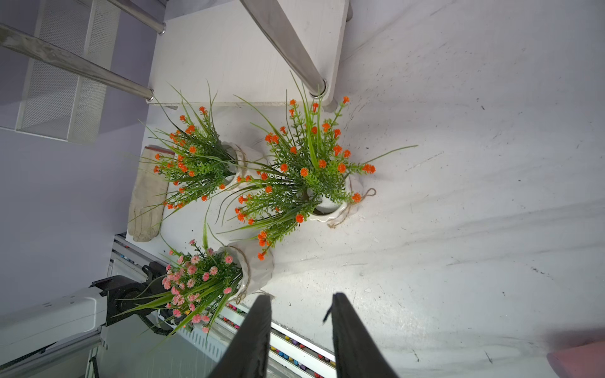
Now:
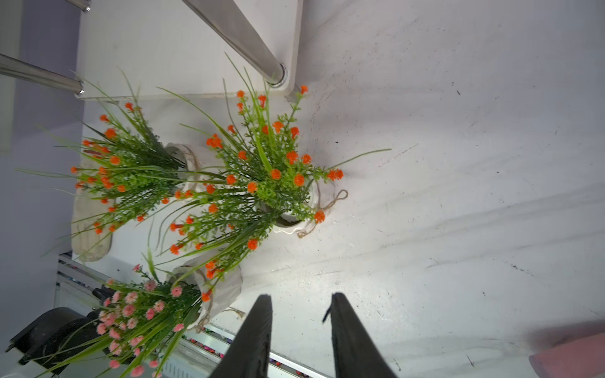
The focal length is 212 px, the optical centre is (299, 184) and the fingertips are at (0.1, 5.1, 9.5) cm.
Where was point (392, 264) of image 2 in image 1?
[414, 260]
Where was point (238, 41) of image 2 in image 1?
[295, 60]
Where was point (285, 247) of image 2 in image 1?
[315, 238]
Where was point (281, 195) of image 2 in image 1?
[322, 184]
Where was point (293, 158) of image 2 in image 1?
[338, 151]
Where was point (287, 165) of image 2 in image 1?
[330, 158]
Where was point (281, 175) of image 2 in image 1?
[326, 165]
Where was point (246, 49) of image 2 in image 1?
[299, 66]
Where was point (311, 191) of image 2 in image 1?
[345, 184]
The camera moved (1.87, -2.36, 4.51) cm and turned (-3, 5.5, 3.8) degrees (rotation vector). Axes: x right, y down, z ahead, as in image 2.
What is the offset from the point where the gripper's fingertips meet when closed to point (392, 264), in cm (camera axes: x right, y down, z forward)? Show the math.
Match in image 1: (414, 260)
Lens distortion: small
Without the rotation = (414, 260) rotated by (3, -5.5, -3.8) degrees = (391, 238)
Shift in y = 238 - 264 = -26 px
Pixels from centre = 238 - 184 = 54 px
Depth = (focal length * move down - pixels from centre * move ahead) / shift = (212 * (-2.36) - 54 * 4.51) / (-26) = (-500.32 - 243.54) / (-26) = -743.86 / (-26) = 28.6 cm
Right of the camera: about 12.6 cm
Down from the camera: about 10.1 cm
From the fingertips = (right, down, depth) - fingertips = (12.6, 10.1, 28.6) - (0.1, 5.1, 9.5) = (12.5, 5.0, 19.1) cm
Would the fingertips close on that exact spot? no
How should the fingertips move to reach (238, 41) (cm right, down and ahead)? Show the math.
Match in image 1: (295, 60)
Lens distortion: small
Without the rotation = (295, 60) rotated by (3, -5.5, -3.8) degrees = (265, 45)
Shift in x = 265 - 238 = 27 px
Pixels from centre = 265 - 299 = -34 px
Depth = (focal length * move right - pixels from centre * move ahead) / shift = (212 * 1.87 - (-34) * 4.51) / 27 = (396.44 - (-153.34)) / 27 = 549.78 / 27 = 20.4 cm
Right of the camera: about -5.8 cm
Down from the camera: about -12.9 cm
From the fingertips = (right, down, depth) - fingertips = (-5.8, -12.9, 20.4) - (0.1, 5.1, 9.5) = (-5.9, -18.0, 10.9) cm
Would the fingertips close on that exact spot? no
